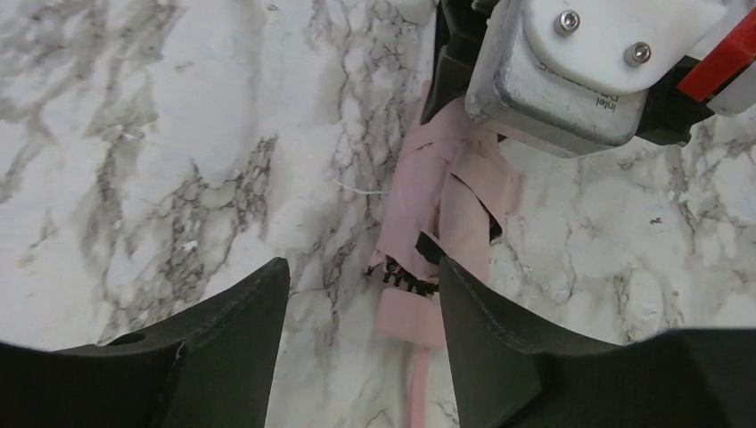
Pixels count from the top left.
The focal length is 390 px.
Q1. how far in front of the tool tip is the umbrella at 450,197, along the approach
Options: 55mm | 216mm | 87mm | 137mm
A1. 55mm

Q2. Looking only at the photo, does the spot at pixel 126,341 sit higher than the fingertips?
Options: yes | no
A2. no

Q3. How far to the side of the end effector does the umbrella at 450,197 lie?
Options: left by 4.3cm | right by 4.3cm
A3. right by 4.3cm

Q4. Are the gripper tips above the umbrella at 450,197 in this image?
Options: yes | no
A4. no

